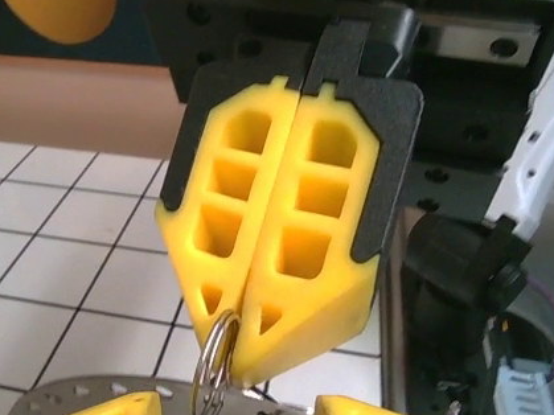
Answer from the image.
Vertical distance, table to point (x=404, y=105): 35cm
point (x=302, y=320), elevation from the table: 31cm
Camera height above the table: 39cm
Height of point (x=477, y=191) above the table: 31cm
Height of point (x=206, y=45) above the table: 34cm
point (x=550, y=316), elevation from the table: 0cm
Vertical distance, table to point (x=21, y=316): 0cm
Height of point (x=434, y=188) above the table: 31cm
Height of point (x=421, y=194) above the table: 30cm
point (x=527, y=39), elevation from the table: 35cm
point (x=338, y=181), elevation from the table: 33cm
